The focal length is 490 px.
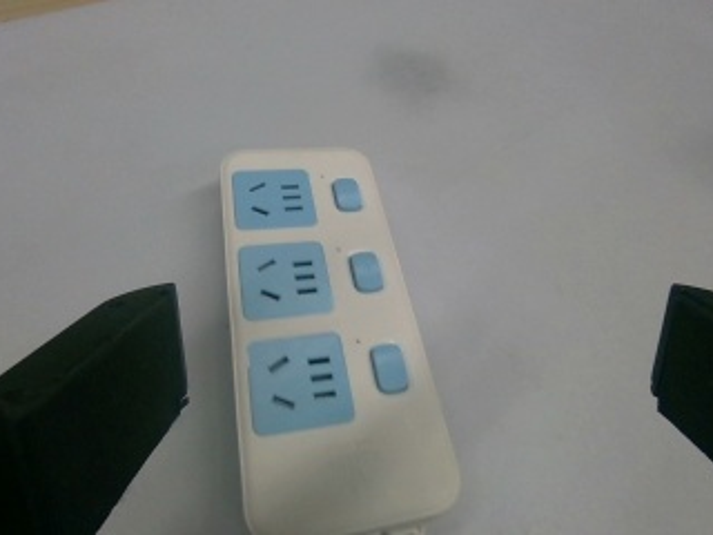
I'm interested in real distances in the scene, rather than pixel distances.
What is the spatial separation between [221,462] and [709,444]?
0.512 ft

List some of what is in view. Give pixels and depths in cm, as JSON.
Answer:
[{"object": "strip", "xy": [315, 335], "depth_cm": 18.4}]

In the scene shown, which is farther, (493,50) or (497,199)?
(493,50)

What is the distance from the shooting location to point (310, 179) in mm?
224

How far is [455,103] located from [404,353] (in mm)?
202

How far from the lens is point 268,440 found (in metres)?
0.158

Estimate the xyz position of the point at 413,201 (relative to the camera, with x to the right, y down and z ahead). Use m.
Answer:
(0.031, -0.036, 0.266)

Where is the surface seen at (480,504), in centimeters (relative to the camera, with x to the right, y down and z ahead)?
(4.8, 9.2, 18.5)

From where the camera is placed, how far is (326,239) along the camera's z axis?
0.208 meters

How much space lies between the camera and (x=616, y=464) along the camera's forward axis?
0.201 meters

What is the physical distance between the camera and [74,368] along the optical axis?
2.57 inches

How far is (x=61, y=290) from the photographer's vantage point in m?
0.208

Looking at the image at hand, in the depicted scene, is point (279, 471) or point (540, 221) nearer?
point (279, 471)

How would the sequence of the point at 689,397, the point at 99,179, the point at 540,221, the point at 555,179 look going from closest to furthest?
1. the point at 689,397
2. the point at 99,179
3. the point at 540,221
4. the point at 555,179

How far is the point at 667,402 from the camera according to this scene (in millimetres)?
84

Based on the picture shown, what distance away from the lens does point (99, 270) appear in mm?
216

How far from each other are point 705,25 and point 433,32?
0.948 feet

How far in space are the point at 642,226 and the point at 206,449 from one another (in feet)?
0.871
